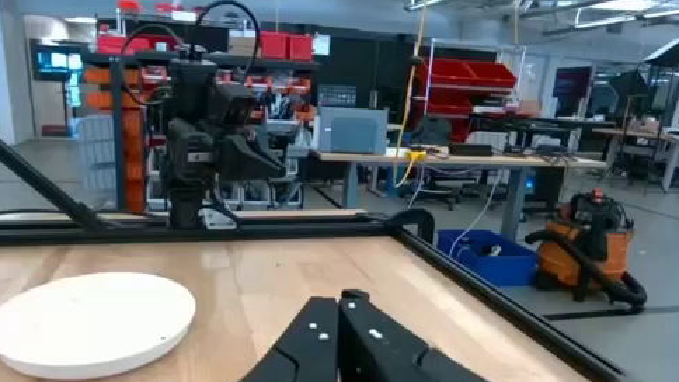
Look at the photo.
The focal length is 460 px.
Q: in the tool frame, how should the end effector translate to align with the white plate seen at (90, 325) in cm? Answer in a sentence. Answer: The planar move that aligns the end effector with the white plate seen at (90, 325) is 21.6 cm to the left and 20.0 cm down.
Measured only along the gripper's pointing direction, how far away from the fingertips is the white plate seen at (90, 325) in cm? Answer in a sentence. Answer: The approach-axis offset between the TCP and the white plate seen at (90, 325) is 30.3 cm.
